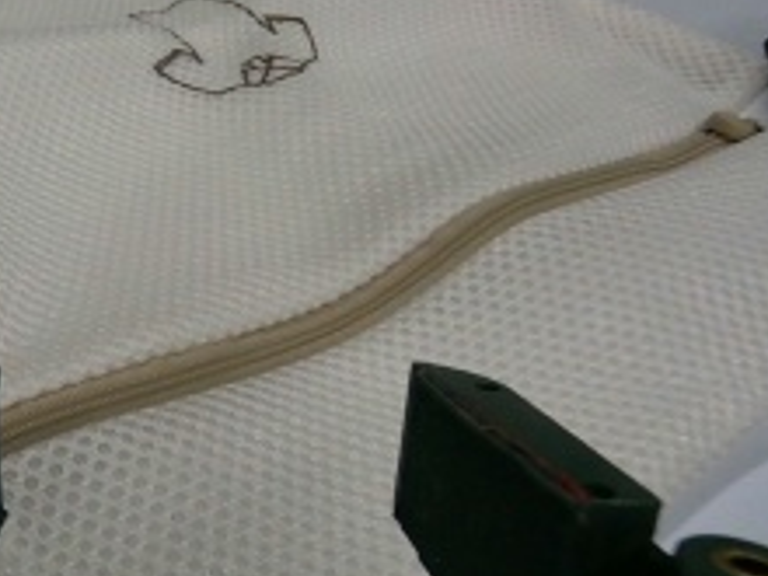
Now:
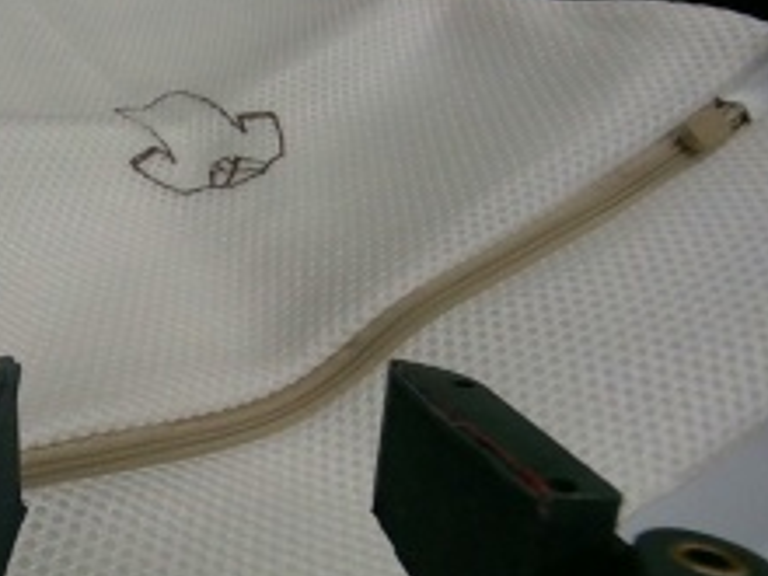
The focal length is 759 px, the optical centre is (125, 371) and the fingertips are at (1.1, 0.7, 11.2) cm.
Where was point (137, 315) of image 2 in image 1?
[180, 228]
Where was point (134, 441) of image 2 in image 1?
[197, 361]
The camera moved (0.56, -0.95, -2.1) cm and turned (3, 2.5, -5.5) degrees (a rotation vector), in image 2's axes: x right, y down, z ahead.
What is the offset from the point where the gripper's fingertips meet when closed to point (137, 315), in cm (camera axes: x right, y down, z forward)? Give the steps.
Match in image 1: (180, 228)
Lens distortion: small
Corrected for the turn = (180, 228) rotated by (-3, -2.5, 5.5) degrees = (158, 273)
Shift in y = 273 − 315 = -42 px
Pixels from centre = 273 − 371 = -98 px
Depth = (focal length × move down − pixels from centre × move ahead) / shift = (759 × (-0.95) − (-98) × (-2.1)) / (-42) = (-721.05 − 205.8) / (-42) = -926.85 / (-42) = 22.1 cm
Right of the camera = (x − centre x) × depth / focal length = (137 − 125) × 22.1 / 759 = 0.3 cm
Down from the camera = (y − centre y) × depth / focal length = (315 − 371) × 22.1 / 759 = -1.6 cm
From the fingertips = (right, down, depth) − fingertips = (0.3, -1.6, 22.1) − (1.1, 0.7, 11.2) = (-0.8, -2.3, 10.9) cm
Would closing now pinch that exact spot? no
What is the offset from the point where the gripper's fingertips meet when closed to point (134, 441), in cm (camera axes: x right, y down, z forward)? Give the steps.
Match in image 1: (197, 361)
Lens distortion: small
Corrected for the turn = (197, 361) rotated by (-3, -2.5, 5.5) degrees = (163, 406)
Shift in y = 406 − 441 = -35 px
Pixels from centre = 406 − 371 = 35 px
Depth = (focal length × move down − pixels from centre × move ahead) / shift = (759 × (-0.95) − 35 × (-2.1)) / (-35) = (-721.05 − (-73.5)) / (-35) = -647.55 / (-35) = 18.5 cm
Right of the camera = (x − centre x) × depth / focal length = (134 − 125) × 18.5 / 759 = 0.2 cm
Down from the camera = (y − centre y) × depth / focal length = (441 − 371) × 18.5 / 759 = 1.7 cm
From the fingertips = (right, down, depth) − fingertips = (0.2, 1.7, 18.5) − (1.1, 0.7, 11.2) = (-0.9, 1.0, 7.3) cm
Would closing now pinch that exact spot? no
